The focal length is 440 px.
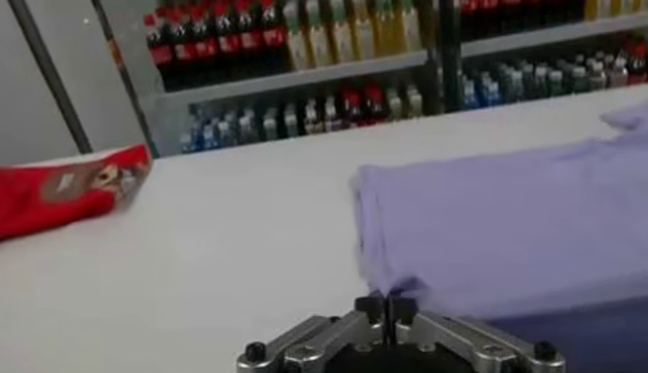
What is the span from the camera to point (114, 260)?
480 millimetres

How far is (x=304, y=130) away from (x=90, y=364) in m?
1.24

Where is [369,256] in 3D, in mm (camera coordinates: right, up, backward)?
(43, -65, -400)

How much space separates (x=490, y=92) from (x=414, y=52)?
0.30 m

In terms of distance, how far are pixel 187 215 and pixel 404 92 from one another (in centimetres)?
120.8

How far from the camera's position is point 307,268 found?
40.5 centimetres

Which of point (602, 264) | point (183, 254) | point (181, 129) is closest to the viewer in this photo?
point (602, 264)

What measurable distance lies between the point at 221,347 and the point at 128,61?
1246 mm

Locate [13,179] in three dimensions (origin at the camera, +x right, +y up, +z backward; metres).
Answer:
(-0.448, 0.009, -0.669)

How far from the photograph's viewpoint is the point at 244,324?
0.36 metres

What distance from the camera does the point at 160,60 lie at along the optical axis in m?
1.42

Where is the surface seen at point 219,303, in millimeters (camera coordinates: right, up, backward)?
(-90, -102, -388)

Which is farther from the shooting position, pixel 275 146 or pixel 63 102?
pixel 63 102

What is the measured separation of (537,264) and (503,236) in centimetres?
4.7

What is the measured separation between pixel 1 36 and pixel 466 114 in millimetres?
2128

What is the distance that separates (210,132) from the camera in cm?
154.9

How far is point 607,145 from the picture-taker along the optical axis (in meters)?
0.50

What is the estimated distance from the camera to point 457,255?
381mm

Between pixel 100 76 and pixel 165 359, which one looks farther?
pixel 100 76

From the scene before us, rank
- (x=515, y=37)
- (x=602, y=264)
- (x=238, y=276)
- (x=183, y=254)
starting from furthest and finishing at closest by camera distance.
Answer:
(x=515, y=37) > (x=183, y=254) > (x=238, y=276) > (x=602, y=264)

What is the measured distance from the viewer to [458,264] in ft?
1.21

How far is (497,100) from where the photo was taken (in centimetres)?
144.8
